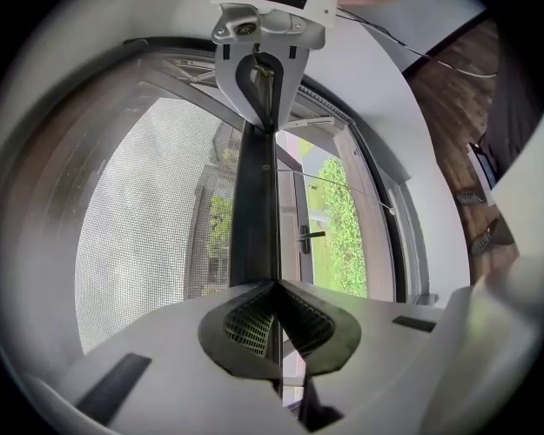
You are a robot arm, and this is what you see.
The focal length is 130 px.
From the viewpoint of this shot, is the dark bar near (254,204) under 21 centimetres away? True or false?
true
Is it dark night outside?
No, it's daylight.
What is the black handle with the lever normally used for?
It is normally used to open and close the door or window it is fitted to.
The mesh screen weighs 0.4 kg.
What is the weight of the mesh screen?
0.4 kg
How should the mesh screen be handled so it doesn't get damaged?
Touch it gently and avoid pushing or poking the mesh, since it can tear or stretch.
